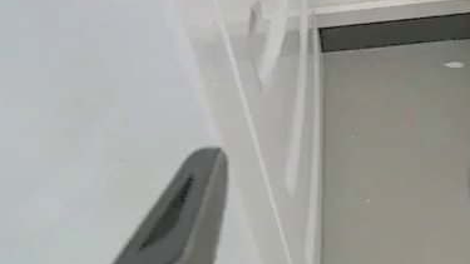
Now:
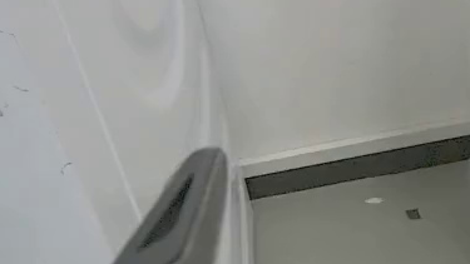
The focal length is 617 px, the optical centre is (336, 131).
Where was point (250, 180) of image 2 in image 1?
[323, 31]
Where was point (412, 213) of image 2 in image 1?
out of view
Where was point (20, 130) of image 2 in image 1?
out of view
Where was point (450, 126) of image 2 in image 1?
out of view
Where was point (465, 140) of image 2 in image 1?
out of view
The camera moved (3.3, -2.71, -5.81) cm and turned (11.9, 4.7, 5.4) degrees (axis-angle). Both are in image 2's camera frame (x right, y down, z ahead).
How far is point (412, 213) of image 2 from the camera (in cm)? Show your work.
Same point in image 1: out of view, so can't triangulate
Depth ≈ 84.3 cm
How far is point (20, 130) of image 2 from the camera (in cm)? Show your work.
Same point in image 1: out of view, so can't triangulate
Depth ≈ 25.5 cm
